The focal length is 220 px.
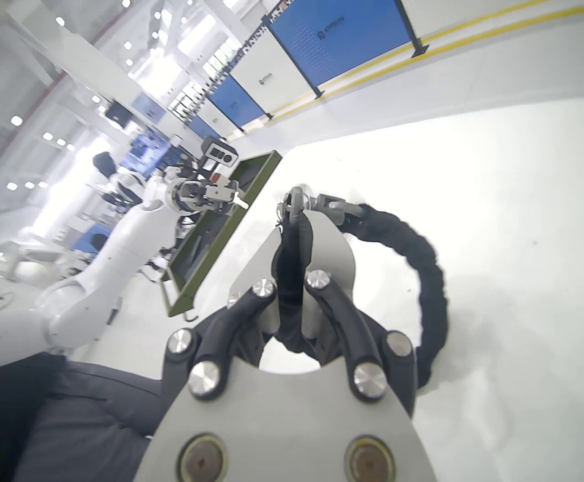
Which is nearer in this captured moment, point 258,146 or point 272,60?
point 272,60

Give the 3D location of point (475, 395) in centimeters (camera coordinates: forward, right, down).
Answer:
(18.7, 17.2, 15.2)

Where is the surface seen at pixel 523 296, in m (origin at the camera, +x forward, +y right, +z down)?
(0.199, 0.229, 0.062)

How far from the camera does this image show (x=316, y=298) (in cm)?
8.2

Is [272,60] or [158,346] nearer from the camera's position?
[158,346]

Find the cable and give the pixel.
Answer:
(426, 283)

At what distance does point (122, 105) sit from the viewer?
5.075 m

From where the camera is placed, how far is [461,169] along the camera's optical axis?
308 millimetres

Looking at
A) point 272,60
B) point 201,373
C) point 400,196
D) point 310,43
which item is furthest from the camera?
point 272,60

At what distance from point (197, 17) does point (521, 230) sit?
26.144ft

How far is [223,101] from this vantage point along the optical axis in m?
4.176

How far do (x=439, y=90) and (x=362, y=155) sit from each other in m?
1.716

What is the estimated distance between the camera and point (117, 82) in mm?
4876

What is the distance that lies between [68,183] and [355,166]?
8275 millimetres

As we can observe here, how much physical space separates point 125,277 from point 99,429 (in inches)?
22.43

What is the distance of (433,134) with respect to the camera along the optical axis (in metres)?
0.373

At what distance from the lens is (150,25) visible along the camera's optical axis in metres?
5.653

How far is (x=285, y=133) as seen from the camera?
3254 millimetres
